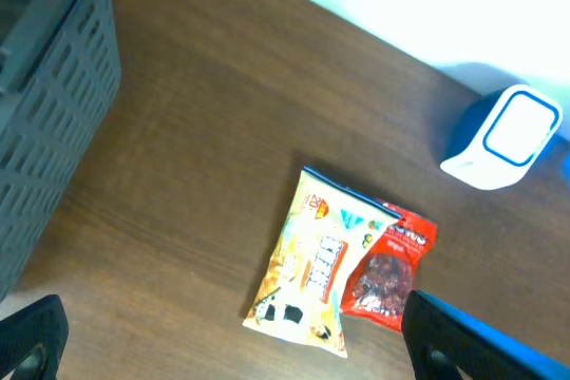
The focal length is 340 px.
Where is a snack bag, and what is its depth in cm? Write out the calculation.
Location: (338, 221)
Endpoints: (294, 341), (352, 191)
Size in the image = sqrt((352 - 294)**2 + (341 - 191)**2) = 161 px
Real size ~ 20.4 cm
Depth = focal length * real size / size in the image = 340 * 20.4 / 161 = 43.1 cm
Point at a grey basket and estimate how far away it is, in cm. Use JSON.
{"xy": [10, 69], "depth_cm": 20.2}
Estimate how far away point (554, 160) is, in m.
0.534
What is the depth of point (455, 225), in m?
0.504
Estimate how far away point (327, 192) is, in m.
0.440
